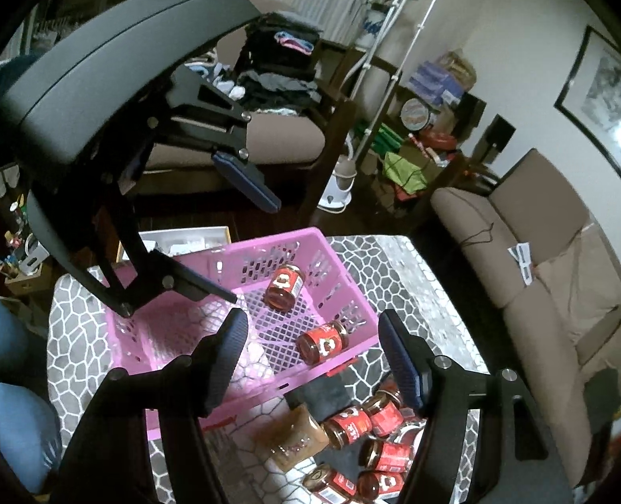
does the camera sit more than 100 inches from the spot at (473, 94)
nope
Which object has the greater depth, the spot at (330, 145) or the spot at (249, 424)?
spot at (330, 145)
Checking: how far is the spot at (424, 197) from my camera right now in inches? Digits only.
44.0
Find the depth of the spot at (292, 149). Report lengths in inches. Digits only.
32.5
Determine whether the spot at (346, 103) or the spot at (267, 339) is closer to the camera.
spot at (267, 339)
